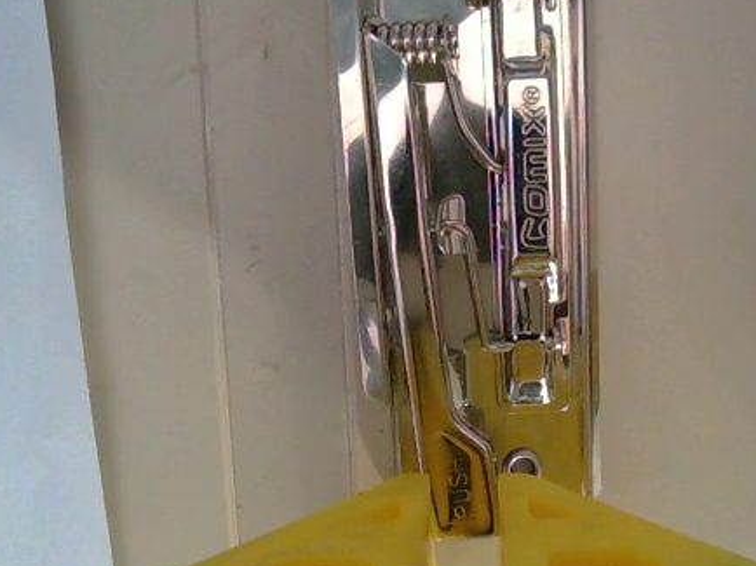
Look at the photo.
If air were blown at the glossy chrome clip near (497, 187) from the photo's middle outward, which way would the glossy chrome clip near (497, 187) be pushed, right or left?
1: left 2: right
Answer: 2
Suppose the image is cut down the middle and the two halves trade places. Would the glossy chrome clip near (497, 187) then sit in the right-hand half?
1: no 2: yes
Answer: 1
